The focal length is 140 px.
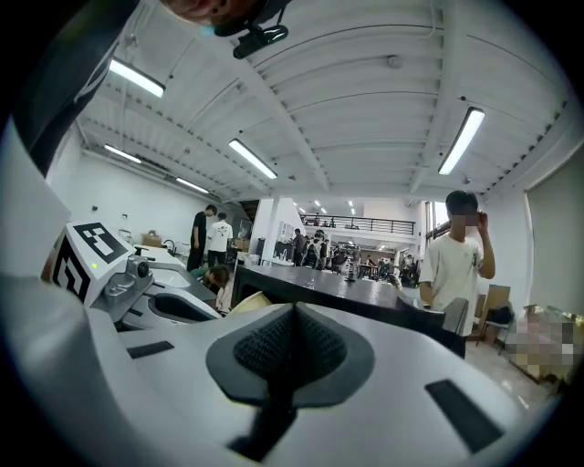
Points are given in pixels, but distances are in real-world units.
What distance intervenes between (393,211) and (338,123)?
4.105 metres

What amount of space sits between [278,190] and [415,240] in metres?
5.142

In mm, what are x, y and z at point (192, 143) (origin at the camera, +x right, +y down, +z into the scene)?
(-2233, -1961, 2271)

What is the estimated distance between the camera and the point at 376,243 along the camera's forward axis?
5181mm

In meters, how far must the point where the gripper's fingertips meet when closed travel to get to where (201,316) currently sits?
0.112

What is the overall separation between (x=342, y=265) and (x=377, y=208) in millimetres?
2598

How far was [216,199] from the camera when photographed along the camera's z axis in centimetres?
472.3

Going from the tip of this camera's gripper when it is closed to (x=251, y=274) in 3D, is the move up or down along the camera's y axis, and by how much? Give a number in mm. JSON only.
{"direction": "down", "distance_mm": 39}

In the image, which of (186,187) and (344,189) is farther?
(186,187)

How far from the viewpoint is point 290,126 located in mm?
1773

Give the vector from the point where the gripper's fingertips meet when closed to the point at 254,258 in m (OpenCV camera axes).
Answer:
(-1.279, 0.721, 4.025)

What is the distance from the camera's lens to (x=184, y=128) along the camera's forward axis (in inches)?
75.45

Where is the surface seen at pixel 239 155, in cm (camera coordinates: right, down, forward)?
(-131.0, -182.6, 283.7)

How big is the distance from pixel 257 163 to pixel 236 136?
2.253 ft

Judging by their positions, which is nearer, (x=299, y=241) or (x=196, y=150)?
(x=196, y=150)

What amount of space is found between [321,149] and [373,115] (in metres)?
1.094

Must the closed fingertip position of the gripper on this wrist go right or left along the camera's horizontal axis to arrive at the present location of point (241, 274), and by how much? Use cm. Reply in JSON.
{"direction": "left", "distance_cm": 12.4}

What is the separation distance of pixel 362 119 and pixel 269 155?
1946 mm

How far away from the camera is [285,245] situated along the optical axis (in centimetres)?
415.8

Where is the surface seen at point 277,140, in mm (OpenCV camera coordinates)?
(-330, -1718, 2260)

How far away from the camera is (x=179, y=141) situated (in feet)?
7.544

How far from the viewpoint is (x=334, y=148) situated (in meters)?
2.202

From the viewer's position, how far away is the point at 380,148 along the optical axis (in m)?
1.893

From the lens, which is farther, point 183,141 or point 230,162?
point 230,162

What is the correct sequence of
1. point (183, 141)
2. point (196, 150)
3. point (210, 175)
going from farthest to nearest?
point (210, 175), point (196, 150), point (183, 141)

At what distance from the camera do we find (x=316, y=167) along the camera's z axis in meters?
2.675

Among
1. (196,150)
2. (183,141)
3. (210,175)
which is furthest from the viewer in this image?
(210,175)
